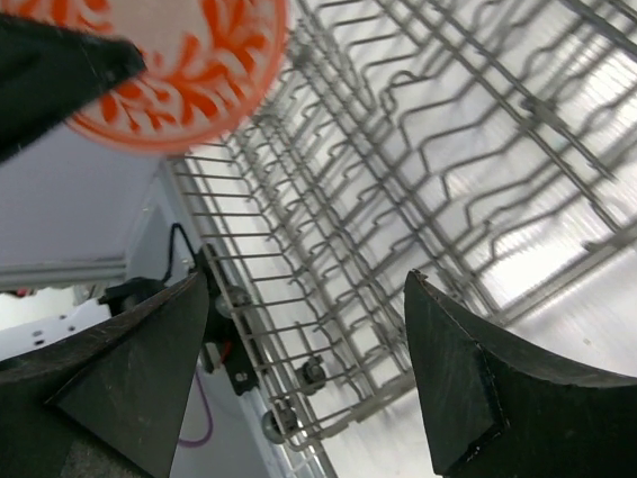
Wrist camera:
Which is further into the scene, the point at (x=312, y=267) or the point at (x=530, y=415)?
the point at (x=312, y=267)
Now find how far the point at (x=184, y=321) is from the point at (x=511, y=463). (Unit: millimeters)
~89 mm
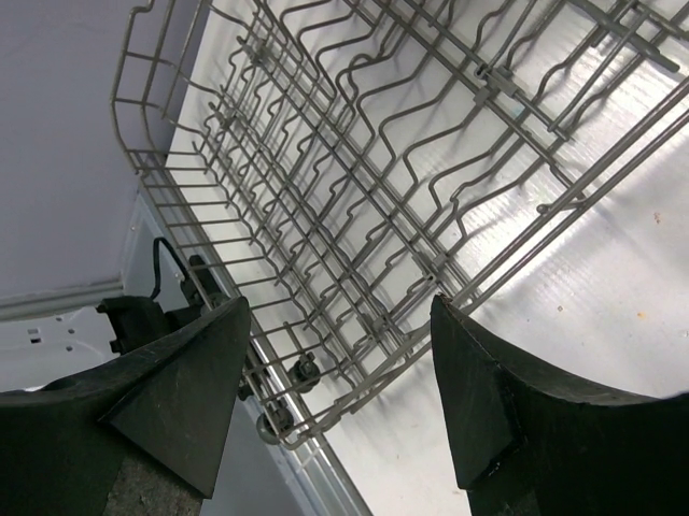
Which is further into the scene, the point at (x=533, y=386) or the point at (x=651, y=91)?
the point at (x=651, y=91)
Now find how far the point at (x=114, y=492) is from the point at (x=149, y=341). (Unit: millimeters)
~414 mm
